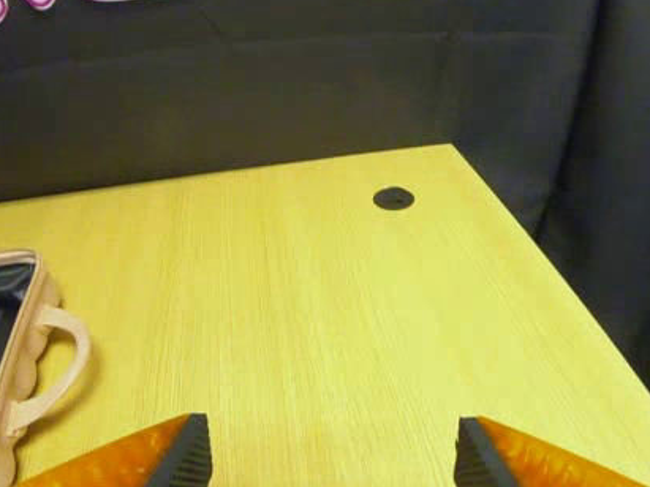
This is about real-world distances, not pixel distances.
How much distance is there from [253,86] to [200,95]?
7.3cm

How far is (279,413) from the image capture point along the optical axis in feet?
1.384

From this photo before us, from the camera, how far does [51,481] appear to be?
10.0 cm

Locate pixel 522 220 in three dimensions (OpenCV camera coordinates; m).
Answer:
(0.386, -0.046, 0.935)

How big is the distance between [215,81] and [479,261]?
1.372ft

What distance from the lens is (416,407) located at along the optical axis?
0.419 metres

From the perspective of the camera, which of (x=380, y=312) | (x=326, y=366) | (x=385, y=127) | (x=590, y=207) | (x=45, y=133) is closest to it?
(x=326, y=366)

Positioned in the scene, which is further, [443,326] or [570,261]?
[570,261]

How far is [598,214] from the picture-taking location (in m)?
0.822

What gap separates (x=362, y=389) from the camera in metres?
0.440

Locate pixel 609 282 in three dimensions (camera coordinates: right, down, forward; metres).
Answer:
(0.537, 0.091, 0.849)

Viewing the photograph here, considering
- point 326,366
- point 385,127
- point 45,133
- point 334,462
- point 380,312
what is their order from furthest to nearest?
1. point 385,127
2. point 45,133
3. point 380,312
4. point 326,366
5. point 334,462

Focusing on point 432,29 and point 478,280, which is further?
point 432,29

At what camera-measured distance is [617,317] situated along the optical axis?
0.857m

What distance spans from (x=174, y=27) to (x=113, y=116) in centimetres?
16.1

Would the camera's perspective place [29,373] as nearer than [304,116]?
Yes

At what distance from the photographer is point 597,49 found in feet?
2.292

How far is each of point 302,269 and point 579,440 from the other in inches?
14.28

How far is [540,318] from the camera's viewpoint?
490 millimetres

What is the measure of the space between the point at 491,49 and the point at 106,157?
0.593 metres

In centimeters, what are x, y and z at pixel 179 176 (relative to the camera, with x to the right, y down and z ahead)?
(-21.6, -11.1, 72.3)

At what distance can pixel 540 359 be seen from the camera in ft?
1.464

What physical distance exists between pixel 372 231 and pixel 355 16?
1.045 feet
